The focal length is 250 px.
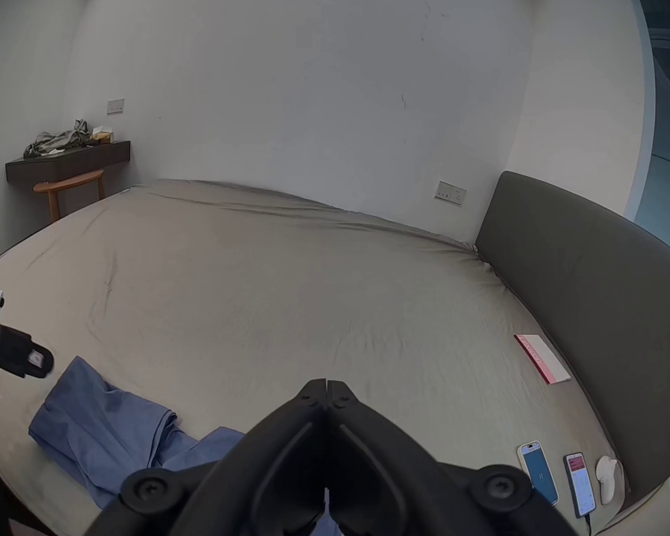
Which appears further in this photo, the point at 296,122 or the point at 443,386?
the point at 296,122

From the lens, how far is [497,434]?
0.36 metres

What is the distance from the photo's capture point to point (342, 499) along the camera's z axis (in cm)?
7.2

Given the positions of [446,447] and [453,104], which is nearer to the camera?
[446,447]

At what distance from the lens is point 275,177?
1.31 m

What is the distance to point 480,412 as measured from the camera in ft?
1.32

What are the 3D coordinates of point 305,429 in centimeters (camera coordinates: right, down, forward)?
(-0.9, 5.4, 7.3)

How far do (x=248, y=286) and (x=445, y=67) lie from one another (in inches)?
55.19

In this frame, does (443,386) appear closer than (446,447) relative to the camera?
No

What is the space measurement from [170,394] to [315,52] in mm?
1461

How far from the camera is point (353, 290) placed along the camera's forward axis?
0.69 meters

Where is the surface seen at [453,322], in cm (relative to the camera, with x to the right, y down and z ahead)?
(33.5, 15.1, 66.2)

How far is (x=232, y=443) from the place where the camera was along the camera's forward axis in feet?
0.89

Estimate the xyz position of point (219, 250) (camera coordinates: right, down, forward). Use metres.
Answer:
(-0.343, -0.054, 0.706)

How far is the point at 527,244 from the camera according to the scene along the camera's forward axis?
0.92m

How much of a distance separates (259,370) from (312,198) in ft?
3.65

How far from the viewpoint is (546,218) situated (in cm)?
81.7

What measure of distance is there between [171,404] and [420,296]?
688 millimetres

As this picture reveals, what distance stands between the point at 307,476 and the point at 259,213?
3.499ft

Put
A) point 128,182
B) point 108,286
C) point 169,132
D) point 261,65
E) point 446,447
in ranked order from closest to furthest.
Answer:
point 446,447 → point 108,286 → point 261,65 → point 169,132 → point 128,182

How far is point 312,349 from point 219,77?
56.71 inches

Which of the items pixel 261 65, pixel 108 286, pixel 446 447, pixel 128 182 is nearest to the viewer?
pixel 446 447

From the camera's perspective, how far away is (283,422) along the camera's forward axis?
7.5 cm
